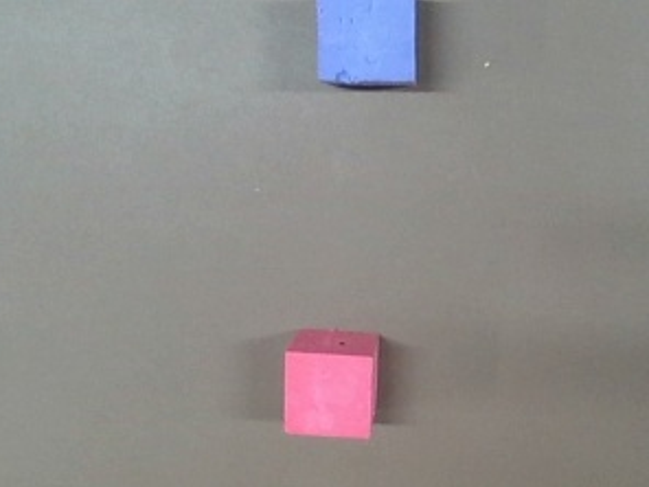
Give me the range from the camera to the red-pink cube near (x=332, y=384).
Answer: 0.577 m.
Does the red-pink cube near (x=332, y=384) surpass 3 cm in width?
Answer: Yes.
